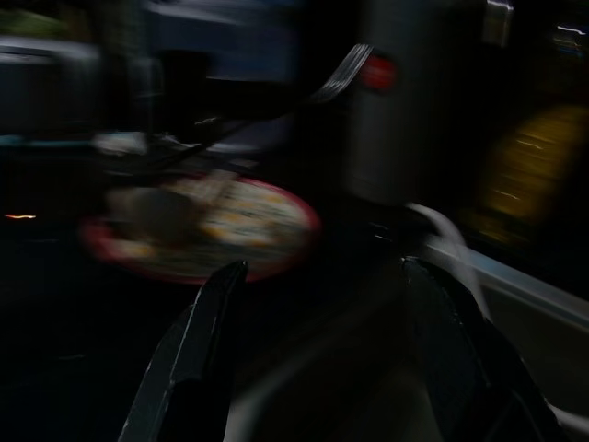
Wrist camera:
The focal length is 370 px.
From the camera, how far is the spot at x=184, y=226?
Options: 21.4 in | 13.9 in | 32.9 in
13.9 in
The spot at x=69, y=262 is it farther from camera than the spot at x=370, y=80?
Options: Yes | No
No
Depth ordering question: the spot at x=503, y=411 in front of the spot at x=380, y=35 relative to the camera?
Options: No | Yes
Yes
Give me the direct distance from the spot at x=370, y=80 to the spot at x=184, y=226.
Options: 6.6 in | 10.0 in
10.0 in
Please compute the straight-line distance between the spot at x=329, y=336 and the spot at x=380, y=35.
Options: 19.4 in | 30.5 in | 48.1 in | 12.3 in
12.3 in
please estimate depth for the spot at x=527, y=277
Options: 15.7 in | 8.2 in
15.7 in
Roughly how far is the spot at x=503, y=411 from the spot at x=69, y=262 in the actual scene?
Options: 31.4 in | 12.9 in | 20.1 in
12.9 in
Find out if the spot at x=329, y=336 is farther than 18 in from the camera
Options: Yes | No
No
